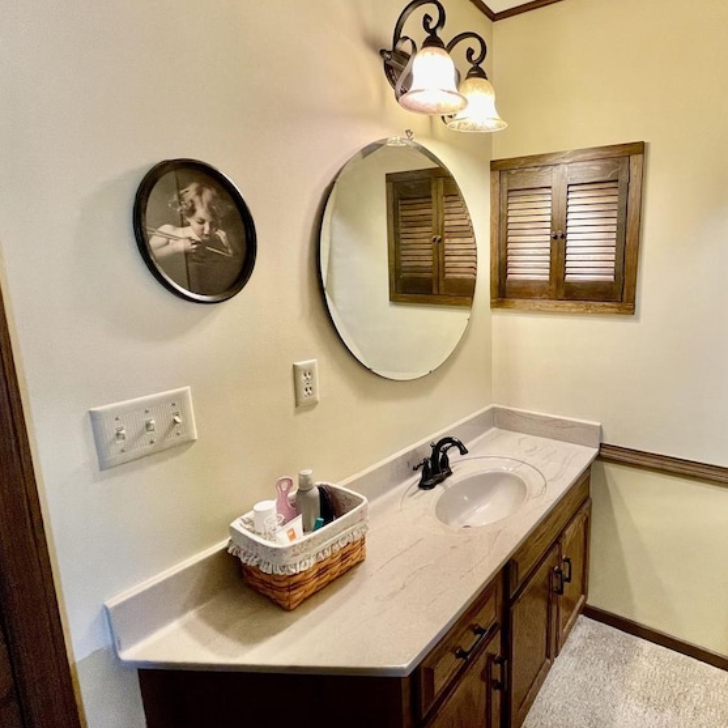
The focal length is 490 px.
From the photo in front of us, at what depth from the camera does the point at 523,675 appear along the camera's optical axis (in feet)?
5.15

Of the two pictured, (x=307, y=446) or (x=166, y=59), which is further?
(x=307, y=446)

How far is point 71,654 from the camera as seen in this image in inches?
36.4

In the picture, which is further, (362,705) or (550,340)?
(550,340)

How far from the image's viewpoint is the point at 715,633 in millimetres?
1902

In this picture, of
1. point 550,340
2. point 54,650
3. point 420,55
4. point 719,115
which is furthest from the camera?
point 550,340

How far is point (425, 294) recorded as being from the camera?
5.78ft

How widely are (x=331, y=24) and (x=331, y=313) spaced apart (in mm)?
765

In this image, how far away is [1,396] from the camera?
788mm

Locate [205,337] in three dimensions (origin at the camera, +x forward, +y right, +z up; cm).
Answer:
(106, -35, 6)

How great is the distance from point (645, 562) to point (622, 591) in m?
0.18

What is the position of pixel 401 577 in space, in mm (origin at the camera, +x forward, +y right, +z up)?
(1194, 91, -514)

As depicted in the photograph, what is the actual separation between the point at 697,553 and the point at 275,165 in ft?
6.65

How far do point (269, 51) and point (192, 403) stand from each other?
2.76ft

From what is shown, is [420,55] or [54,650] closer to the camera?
[54,650]

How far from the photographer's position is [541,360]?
6.81 feet

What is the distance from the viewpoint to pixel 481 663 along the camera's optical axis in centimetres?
128

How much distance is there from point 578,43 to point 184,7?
148cm

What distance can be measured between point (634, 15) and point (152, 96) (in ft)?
5.48

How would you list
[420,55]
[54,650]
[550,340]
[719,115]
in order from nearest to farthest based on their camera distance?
[54,650] < [420,55] < [719,115] < [550,340]

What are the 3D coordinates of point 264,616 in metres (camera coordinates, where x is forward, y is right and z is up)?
(1.07, -0.22, -0.55)

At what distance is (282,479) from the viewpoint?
1.18 m

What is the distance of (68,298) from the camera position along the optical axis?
0.85 meters
